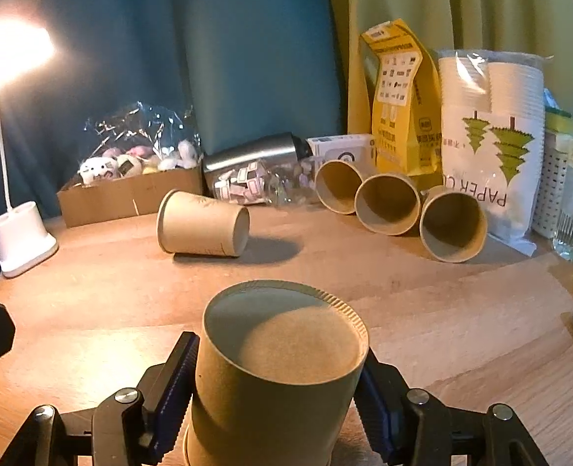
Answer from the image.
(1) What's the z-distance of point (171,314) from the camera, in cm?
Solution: 23.6 centimeters
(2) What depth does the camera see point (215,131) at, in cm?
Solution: 48.8 centimeters
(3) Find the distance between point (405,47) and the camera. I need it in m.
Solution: 0.339 meters
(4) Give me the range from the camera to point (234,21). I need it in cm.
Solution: 39.3 centimeters
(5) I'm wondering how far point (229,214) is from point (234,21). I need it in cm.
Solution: 33.4 centimeters
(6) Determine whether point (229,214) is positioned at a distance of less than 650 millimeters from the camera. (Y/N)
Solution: Y
